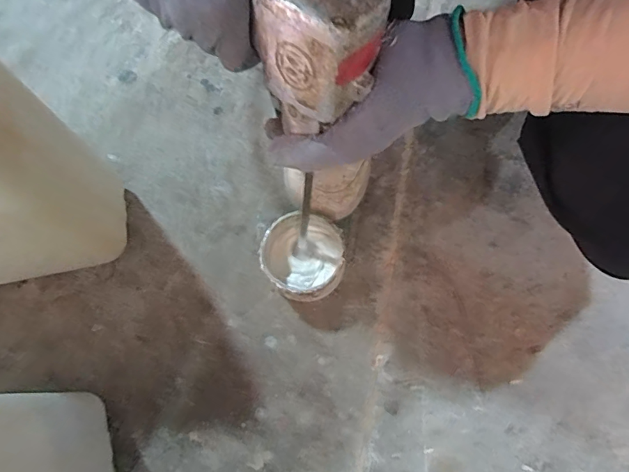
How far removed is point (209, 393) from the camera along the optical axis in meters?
0.420

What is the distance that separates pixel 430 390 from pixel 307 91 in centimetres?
31.3

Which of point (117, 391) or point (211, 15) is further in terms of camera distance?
point (117, 391)

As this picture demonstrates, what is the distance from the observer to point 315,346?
430mm

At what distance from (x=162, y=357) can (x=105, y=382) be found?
0.061 m

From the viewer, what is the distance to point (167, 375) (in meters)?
0.425

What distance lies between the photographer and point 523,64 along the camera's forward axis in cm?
22.1

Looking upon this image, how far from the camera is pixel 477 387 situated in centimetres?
41.2

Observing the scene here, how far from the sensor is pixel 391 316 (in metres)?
0.436

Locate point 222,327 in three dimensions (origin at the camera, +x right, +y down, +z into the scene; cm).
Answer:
(-9.5, 9.5, 43.7)

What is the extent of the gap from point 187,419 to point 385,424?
0.630 feet

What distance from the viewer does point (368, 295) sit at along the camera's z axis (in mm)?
445

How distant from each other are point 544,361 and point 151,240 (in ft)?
1.408

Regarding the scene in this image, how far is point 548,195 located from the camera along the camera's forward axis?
1.040 ft

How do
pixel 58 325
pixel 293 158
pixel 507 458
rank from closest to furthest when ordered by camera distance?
pixel 293 158
pixel 507 458
pixel 58 325

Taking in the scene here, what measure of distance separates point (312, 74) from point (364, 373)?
0.991 feet

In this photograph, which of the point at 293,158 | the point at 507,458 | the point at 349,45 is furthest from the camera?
the point at 507,458

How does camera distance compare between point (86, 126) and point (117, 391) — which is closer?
point (117, 391)

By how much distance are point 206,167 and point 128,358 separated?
227mm

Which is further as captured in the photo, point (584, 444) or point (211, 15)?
point (584, 444)

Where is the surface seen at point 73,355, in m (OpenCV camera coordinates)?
(-0.248, 0.124, 0.436)

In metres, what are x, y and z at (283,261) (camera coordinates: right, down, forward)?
(-0.032, 0.027, 0.442)

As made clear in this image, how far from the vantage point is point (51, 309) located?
45.7 centimetres
